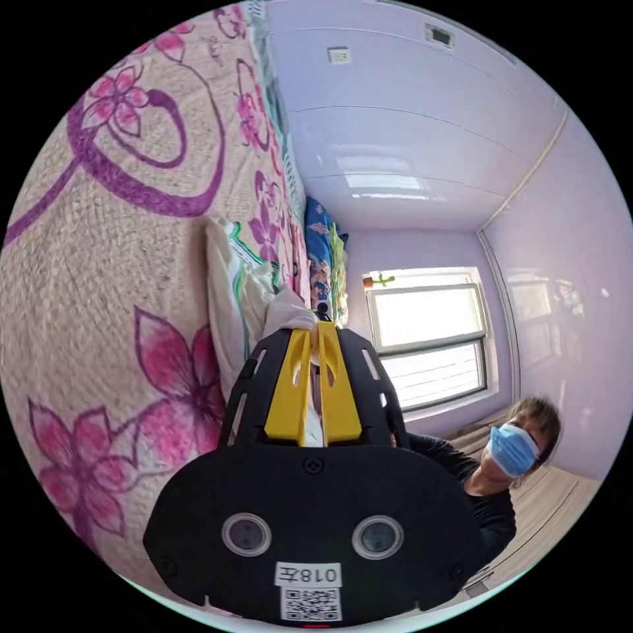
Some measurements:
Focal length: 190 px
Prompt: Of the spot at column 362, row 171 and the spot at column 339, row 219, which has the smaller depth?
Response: The spot at column 362, row 171.

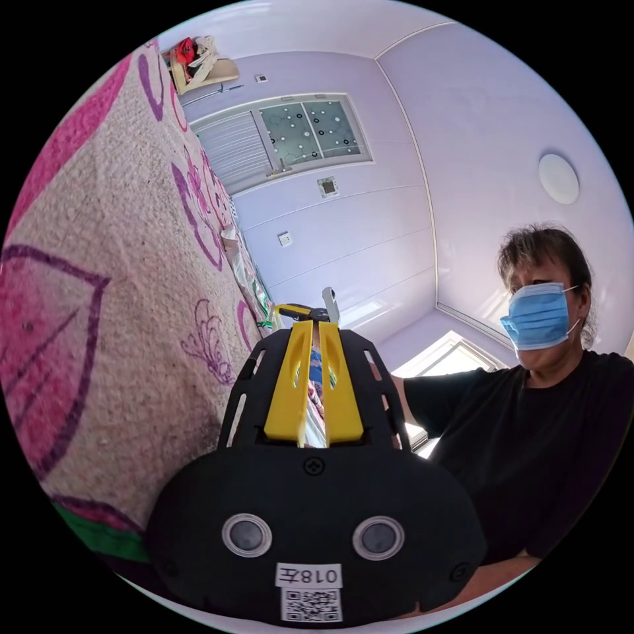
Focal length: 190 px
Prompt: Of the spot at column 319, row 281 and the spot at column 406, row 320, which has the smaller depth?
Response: The spot at column 319, row 281.

